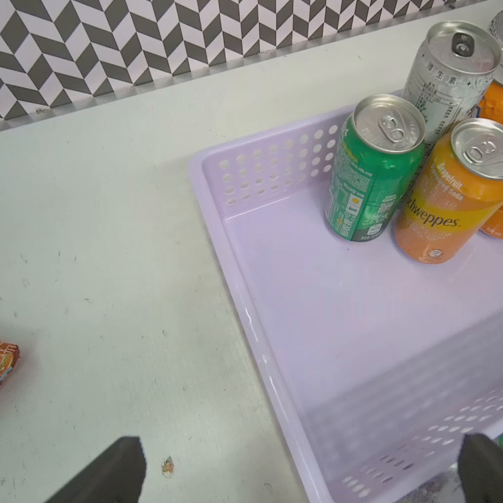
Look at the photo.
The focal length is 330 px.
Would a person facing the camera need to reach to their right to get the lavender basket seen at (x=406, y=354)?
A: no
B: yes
A
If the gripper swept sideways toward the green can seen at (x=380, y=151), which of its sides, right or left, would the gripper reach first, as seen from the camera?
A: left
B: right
A
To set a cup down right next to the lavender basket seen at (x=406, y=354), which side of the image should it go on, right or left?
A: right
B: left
A
